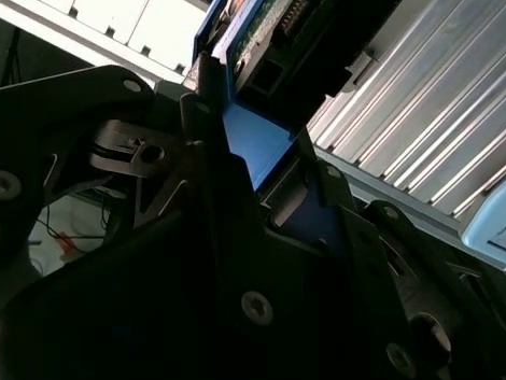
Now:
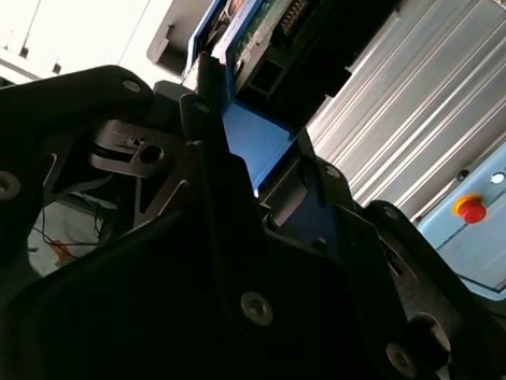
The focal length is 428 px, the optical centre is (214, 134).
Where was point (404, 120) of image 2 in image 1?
[475, 75]
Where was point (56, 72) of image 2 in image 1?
[72, 17]
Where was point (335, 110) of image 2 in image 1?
[396, 63]
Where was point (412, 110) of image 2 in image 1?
[486, 63]
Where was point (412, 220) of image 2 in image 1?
[475, 195]
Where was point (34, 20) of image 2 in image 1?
out of view
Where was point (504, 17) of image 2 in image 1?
out of view
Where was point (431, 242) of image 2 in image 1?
[500, 220]
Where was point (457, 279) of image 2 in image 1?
on the gripper
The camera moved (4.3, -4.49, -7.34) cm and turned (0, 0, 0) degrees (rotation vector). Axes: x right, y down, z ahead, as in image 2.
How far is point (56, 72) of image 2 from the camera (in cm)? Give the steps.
Same point in image 1: (72, 17)
Lens distortion: small
Corrected for the turn = (72, 17) rotated by (0, 0, 0) degrees = (72, 17)
Shift in y = 17 - 72 = -55 px
Pixels from centre = 17 - 134 = -117 px
Depth = (focal length · move down - pixels from centre · move ahead) / shift = (428 · (-4.49) - (-117) · (-7.34)) / (-55) = (-1921.72 - 858.78) / (-55) = -2780.5 / (-55) = 50.6 cm
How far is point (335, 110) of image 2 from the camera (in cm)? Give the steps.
Same point in image 1: (396, 63)
Lens distortion: small
Corrected for the turn = (396, 63) rotated by (0, 0, 0) degrees = (396, 63)
Shift in x = 396 - 335 = 61 px
Pixels from centre = 396 - 214 = 182 px
Depth = (focal length · move right - pixels from centre · move ahead) / shift = (428 · 4.3 - 182 · (-7.34)) / 61 = (1840.4 - (-1335.88)) / 61 = 3176.28 / 61 = 52.1 cm
